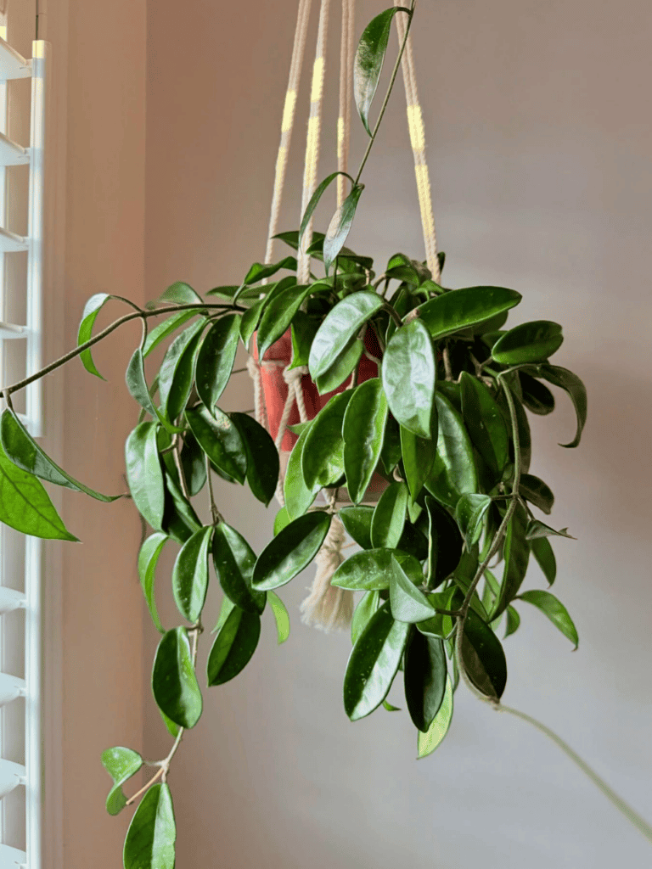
> At what distance from the camera does the macrame tassel appear? (Unit: mm)
884
> Depth to the green leaf at (371,61), please. (Unit: mm)
700
> what is distance of the point at (110,185) to the camera
(Unit: mm)
1129
